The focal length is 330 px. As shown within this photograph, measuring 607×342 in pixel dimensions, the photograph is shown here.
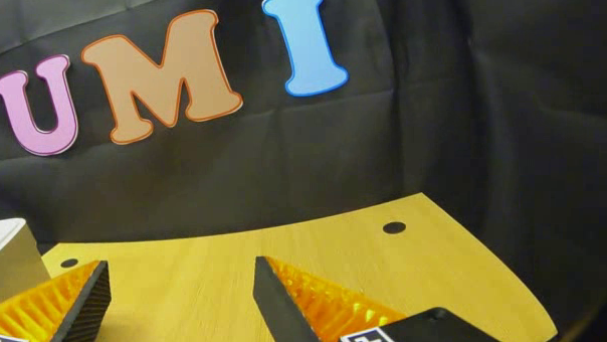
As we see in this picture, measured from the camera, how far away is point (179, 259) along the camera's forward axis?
0.756 m

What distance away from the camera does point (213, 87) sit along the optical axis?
76.9 centimetres

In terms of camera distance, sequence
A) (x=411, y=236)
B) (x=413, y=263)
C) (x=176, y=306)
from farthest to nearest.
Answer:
(x=411, y=236), (x=413, y=263), (x=176, y=306)

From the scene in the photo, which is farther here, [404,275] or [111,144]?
[111,144]

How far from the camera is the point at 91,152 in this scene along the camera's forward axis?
752 mm

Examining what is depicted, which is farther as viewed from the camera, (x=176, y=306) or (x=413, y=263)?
(x=413, y=263)

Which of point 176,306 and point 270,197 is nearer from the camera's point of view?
point 176,306

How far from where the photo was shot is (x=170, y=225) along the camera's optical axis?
85.7 cm

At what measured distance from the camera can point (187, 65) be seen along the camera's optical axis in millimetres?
741

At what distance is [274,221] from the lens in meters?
0.900

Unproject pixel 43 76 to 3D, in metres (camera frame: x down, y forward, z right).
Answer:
(-0.303, 0.667, -0.693)

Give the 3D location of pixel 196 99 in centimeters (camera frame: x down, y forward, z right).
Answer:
(-20.4, 76.9, -25.8)

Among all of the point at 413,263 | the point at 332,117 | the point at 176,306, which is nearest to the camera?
the point at 176,306

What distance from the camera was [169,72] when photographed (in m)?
0.737

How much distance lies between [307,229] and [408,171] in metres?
0.341

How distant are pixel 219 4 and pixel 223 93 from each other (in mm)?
260

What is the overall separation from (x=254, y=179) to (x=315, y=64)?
1.197ft

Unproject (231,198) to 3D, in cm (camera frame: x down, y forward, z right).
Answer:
(8.2, 86.1, -18.7)

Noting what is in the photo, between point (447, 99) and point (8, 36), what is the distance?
52.15 inches

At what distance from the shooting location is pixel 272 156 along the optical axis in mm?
845

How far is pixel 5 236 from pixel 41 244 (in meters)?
0.692

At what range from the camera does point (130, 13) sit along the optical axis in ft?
2.219

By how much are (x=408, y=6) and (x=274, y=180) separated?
66.9 cm
